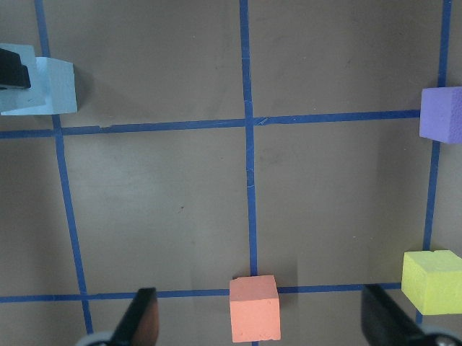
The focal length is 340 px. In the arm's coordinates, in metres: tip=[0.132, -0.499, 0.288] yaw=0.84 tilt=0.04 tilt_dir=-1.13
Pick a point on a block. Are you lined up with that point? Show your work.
Block: at (254, 298)
Going straight down, the gripper lands at: (245, 184)
Error right in the picture: about 0.008 m
Error up in the picture: about -0.134 m
Picture right, in the arm's axes = (cos(yaw), sin(yaw)) = (cos(0.84), sin(0.84)) = (0.667, 0.745)
Picture up, in the arm's axes = (-sin(yaw), cos(yaw)) = (-0.745, 0.667)
Move = error right * picture right + error up * picture up = 0.008 * (0.667, 0.745) + (-0.134) * (-0.745, 0.667) = (0.105, -0.083) m
Goal = tip + move = (0.132, -0.499) + (0.105, -0.083) = (0.237, -0.582) m
Length of the move = sqrt(0.105^2 + (-0.083)^2) = 0.134 m
Lined up (within 0.02 m)? 0.134 >= 0.02, so no
